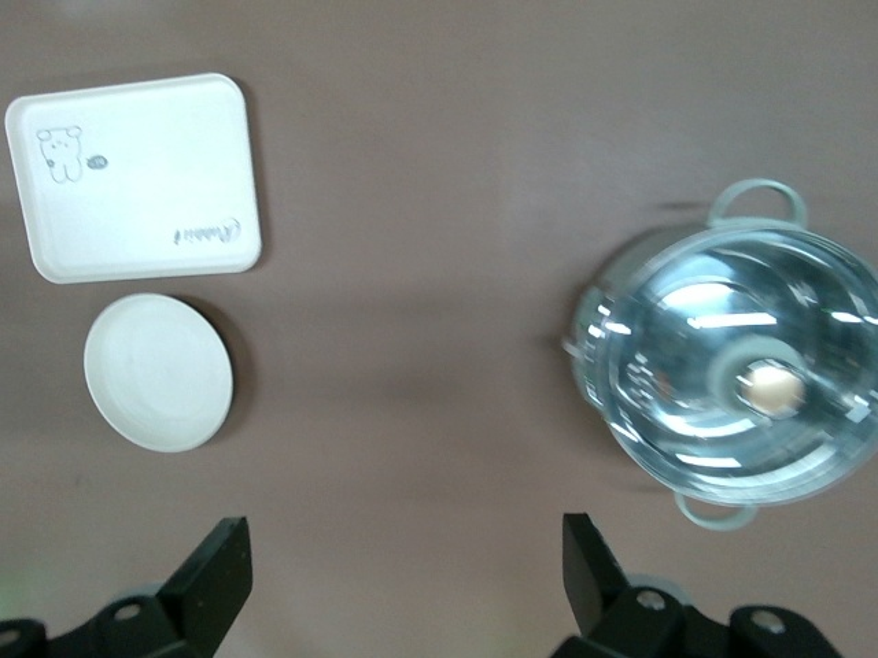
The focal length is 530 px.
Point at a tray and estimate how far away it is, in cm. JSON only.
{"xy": [132, 176], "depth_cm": 62.6}
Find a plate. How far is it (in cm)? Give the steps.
Pixel: (155, 373)
Opposite edges: (100, 315), (217, 431)
Apparent span = √((217 - 100)² + (431 - 315)²) = 165 px
Actual span ≈ 20.2 cm
Distance = focal length × actual span / apparent span = 530 × 20.2 / 165 = 64.9 cm
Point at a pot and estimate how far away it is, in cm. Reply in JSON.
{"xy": [733, 370], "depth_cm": 40.5}
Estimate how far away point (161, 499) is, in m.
0.704
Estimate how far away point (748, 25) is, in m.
0.506
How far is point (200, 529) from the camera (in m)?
0.702
